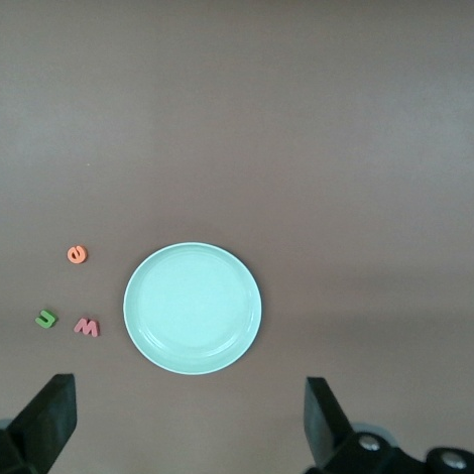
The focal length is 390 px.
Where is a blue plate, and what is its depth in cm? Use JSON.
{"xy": [193, 300], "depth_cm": 58.1}
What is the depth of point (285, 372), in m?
0.601
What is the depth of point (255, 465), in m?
0.626
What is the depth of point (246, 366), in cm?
60.1
